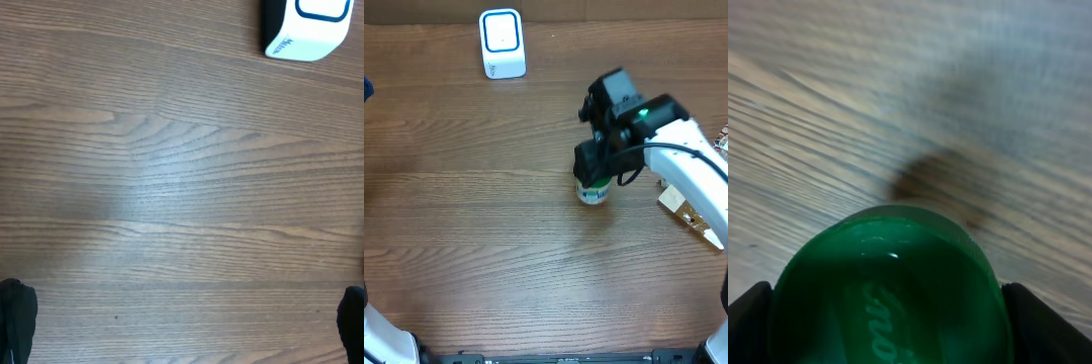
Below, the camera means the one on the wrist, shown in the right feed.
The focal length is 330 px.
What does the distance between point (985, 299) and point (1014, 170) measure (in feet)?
0.36

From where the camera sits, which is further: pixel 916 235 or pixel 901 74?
pixel 901 74

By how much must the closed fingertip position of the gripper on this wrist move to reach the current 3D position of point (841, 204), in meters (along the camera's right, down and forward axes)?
(-0.038, -0.021, 0.101)

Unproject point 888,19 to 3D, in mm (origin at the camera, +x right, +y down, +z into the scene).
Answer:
(-11, -85, 170)

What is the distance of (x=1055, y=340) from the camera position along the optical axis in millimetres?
71

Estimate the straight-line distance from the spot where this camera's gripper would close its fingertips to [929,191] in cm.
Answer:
9.7

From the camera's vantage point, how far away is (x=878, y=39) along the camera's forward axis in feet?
0.57

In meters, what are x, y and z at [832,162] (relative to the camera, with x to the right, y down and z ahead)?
(-0.045, -0.012, 0.191)

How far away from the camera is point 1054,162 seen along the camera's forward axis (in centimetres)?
17.4

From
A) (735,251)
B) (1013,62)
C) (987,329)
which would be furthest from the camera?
(735,251)

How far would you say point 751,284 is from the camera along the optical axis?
0.716 feet

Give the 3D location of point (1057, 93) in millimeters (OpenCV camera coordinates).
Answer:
(74, -44, 166)

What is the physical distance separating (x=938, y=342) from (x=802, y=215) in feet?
0.47

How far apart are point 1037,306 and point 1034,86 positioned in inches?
4.68

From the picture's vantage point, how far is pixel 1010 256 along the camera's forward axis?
0.19 metres

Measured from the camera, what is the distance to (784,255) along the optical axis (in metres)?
0.21

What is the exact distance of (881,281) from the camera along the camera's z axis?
82mm

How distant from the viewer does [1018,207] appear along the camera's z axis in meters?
0.18

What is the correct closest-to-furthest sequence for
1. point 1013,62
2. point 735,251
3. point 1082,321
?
point 1013,62
point 1082,321
point 735,251

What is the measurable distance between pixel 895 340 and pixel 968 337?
0.02 meters

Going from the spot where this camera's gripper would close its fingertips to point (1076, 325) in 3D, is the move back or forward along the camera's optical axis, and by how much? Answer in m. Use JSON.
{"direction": "back", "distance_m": 0.023}

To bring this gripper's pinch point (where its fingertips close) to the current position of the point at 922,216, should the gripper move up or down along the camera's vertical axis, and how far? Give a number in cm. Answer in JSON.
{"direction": "up", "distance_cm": 2.5}

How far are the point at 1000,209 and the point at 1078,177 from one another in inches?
1.69

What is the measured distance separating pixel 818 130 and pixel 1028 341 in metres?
0.15

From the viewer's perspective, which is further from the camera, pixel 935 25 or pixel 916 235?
pixel 935 25

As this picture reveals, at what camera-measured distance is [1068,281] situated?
0.19m
